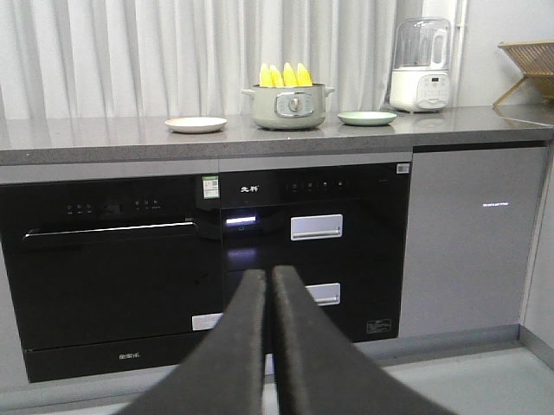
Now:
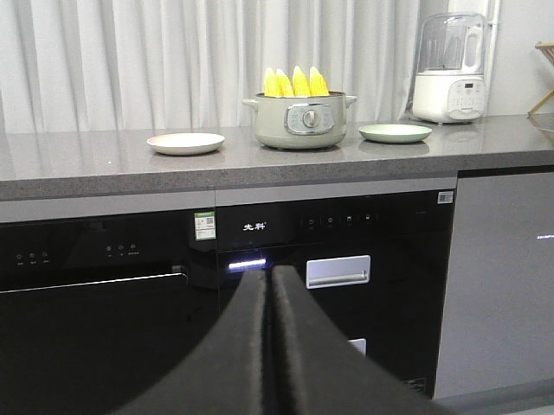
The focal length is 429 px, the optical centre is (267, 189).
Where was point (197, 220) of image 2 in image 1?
[205, 182]
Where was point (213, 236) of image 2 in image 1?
[217, 195]
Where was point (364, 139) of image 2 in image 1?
[343, 123]
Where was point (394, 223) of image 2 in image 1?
[361, 189]
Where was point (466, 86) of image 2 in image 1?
[432, 79]
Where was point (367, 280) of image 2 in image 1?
[340, 235]
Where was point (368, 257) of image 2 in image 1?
[340, 215]
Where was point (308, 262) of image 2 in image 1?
[292, 219]
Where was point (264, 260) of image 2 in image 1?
[256, 217]
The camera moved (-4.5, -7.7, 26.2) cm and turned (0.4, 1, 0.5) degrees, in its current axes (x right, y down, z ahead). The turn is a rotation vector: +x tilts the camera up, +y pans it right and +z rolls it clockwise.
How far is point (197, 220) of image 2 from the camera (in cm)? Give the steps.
Same point in image 1: (205, 182)
Lens distortion: small
With the camera's turn undone = (205, 182) rotated by (-0.4, -1, -0.5) degrees = (197, 186)
Disparity in y = 186 - 220 = -34 px
Pixels from centre = 186 - 189 = -3 px
Depth = (focal length · move down - pixels from centre · move ahead) / disparity = (429 · (-7.7) - (-3) · 26.2) / (-34) = (-3303.3 - (-78.6)) / (-34) = -3224.7 / (-34) = 94.8 cm
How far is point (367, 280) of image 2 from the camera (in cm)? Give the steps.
Same point in image 1: (340, 235)
Lens distortion: small
With the camera's turn undone = (340, 235) rotated by (-0.4, -1, -0.5) degrees = (333, 237)
Disparity in y = 237 - 280 = -43 px
Pixels from centre = 237 - 189 = 48 px
Depth = (focal length · move down - pixels from centre · move ahead) / disparity = (429 · (-7.7) - 48 · 26.2) / (-43) = (-3303.3 - 1257.6) / (-43) = -4560.9 / (-43) = 106.1 cm
